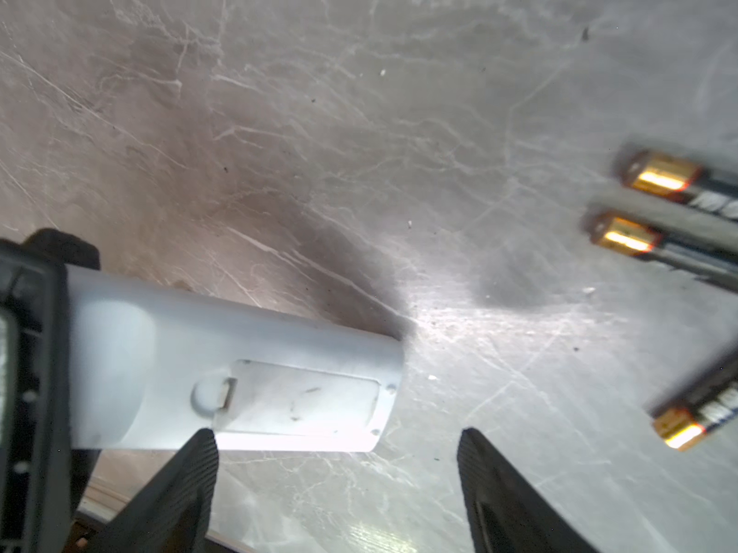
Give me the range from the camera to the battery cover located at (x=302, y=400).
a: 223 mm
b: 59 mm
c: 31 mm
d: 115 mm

d

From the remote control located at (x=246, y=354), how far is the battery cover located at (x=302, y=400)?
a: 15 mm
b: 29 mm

b

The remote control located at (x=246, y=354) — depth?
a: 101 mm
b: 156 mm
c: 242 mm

a

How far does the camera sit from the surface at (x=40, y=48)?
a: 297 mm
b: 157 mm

b

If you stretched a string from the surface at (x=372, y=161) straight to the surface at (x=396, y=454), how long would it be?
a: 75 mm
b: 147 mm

b

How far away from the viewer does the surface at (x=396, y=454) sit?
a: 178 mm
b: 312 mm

a

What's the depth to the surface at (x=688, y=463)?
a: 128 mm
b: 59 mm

a

